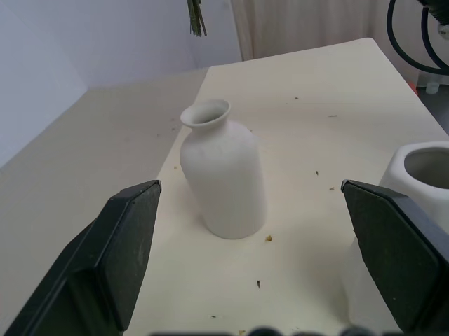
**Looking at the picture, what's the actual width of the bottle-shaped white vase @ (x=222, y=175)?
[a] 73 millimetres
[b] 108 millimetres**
[a]

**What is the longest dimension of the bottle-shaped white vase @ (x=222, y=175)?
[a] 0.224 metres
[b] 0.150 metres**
[b]

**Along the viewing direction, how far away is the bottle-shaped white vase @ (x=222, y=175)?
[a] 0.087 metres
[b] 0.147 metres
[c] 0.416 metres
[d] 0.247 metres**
[d]

